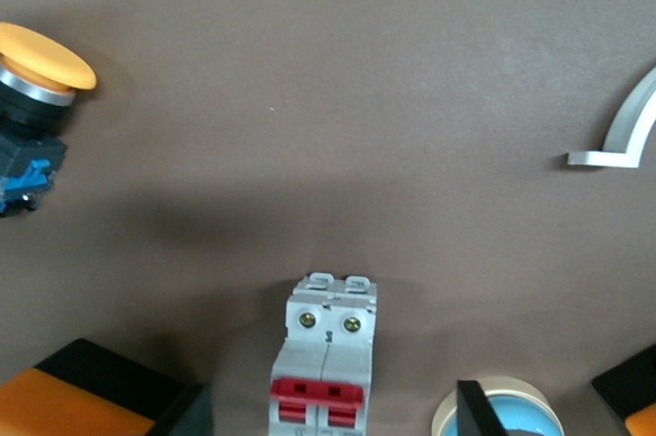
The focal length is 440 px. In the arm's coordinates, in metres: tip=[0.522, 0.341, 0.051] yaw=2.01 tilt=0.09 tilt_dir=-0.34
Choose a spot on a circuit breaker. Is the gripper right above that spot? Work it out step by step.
Circuit breaker: at (323, 383)
Where the gripper would land: (334, 391)
Offset right in the image ≈ -0.002 m
Offset up in the image ≈ 0.010 m
Image right, in the arm's axes = (cos(yaw), sin(yaw)) = (cos(2.01), sin(2.01)) = (-0.425, 0.905)
Image up, in the arm's axes = (-sin(yaw), cos(yaw)) = (-0.905, -0.425)
Move = offset right × image right + offset up × image up = -0.002 × (-0.425, 0.905) + 0.010 × (-0.905, -0.425) = (-0.008, -0.006) m
Target = tip + move = (0.522, 0.341) + (-0.008, -0.006) = (0.514, 0.335) m
Length of the move = √((-0.008)² + (-0.006)²) = 0.010 m
Lined up (within 0.02 m)? 0.010 < 0.02, so yes
